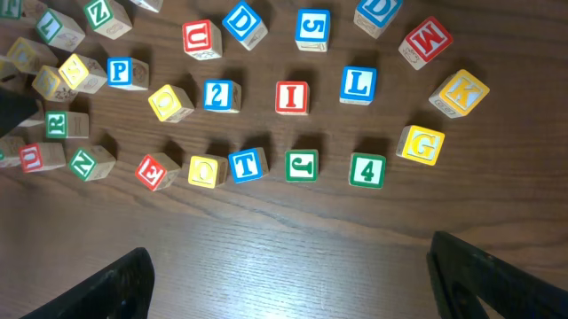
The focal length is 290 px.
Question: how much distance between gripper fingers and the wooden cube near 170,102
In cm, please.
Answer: ~25.2 cm

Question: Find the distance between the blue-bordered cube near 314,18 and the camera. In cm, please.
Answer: ~26.7 cm

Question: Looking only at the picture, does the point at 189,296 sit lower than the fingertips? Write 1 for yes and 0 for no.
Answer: 1

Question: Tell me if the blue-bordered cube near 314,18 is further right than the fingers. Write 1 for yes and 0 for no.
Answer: 1

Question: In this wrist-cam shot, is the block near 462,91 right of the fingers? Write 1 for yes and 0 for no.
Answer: 1

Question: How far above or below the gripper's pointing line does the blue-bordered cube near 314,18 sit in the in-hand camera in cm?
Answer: up by 7.9 cm

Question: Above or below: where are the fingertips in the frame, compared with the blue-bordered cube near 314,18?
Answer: below

